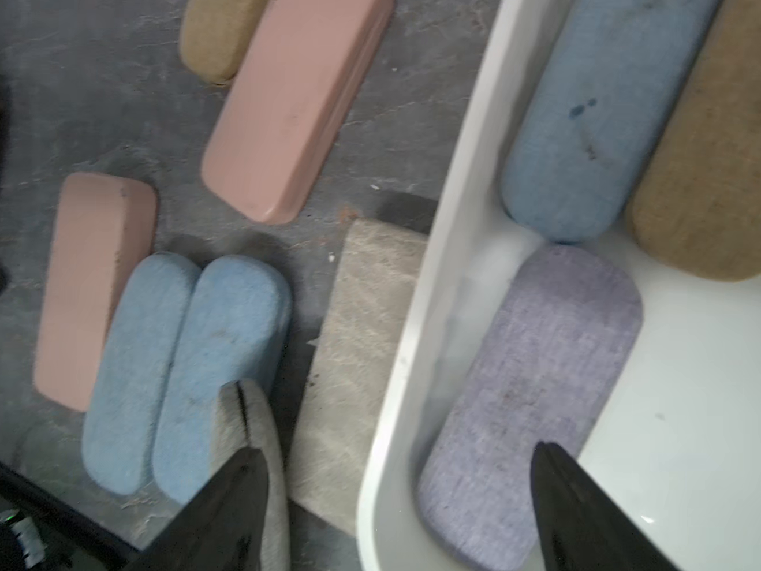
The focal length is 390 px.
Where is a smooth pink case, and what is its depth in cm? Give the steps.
Position in the image: (327, 15)
Edge pixels: (244, 59), (350, 106)
Size in the image = sqrt((350 - 244)**2 + (106 - 59)**2) = 116 px
True size ~ 7.2 cm
Distance = focal length * true size / size in the image = 390 * 7.2 / 116 = 24.2 cm
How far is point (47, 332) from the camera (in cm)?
29.5
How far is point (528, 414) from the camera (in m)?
0.180
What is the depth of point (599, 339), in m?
0.176
